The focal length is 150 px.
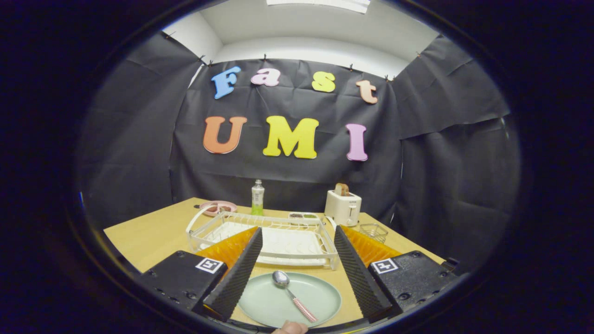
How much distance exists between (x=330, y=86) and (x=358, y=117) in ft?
1.182

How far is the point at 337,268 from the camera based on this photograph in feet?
0.971

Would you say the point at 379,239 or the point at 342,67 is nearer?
the point at 379,239

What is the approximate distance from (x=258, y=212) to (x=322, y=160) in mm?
551

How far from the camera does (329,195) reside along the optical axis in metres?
0.780

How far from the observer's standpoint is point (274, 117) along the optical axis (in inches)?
36.62

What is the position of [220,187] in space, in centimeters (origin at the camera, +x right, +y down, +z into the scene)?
(-53.7, 12.2, 88.8)

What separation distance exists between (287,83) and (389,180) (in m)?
1.143

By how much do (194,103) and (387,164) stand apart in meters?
1.622

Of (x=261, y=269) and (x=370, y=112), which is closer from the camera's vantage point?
(x=261, y=269)

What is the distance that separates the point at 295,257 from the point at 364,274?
0.906ft

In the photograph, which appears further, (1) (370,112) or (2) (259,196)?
(1) (370,112)

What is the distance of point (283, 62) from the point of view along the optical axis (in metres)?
0.908

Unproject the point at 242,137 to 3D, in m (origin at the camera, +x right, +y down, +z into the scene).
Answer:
(-0.391, -0.258, 0.907)

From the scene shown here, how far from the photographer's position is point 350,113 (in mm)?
987

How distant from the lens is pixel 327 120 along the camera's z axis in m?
0.971

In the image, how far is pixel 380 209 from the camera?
3.328 ft

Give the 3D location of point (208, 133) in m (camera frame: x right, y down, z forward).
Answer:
(-0.656, -0.306, 0.871)

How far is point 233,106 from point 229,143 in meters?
0.315

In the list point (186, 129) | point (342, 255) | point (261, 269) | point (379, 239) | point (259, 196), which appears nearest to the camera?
point (342, 255)

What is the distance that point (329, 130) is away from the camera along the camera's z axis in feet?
3.196

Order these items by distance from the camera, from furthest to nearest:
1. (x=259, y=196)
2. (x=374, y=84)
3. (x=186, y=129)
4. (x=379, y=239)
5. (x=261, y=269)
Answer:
1. (x=374, y=84)
2. (x=186, y=129)
3. (x=259, y=196)
4. (x=379, y=239)
5. (x=261, y=269)

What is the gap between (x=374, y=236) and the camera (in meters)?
0.369
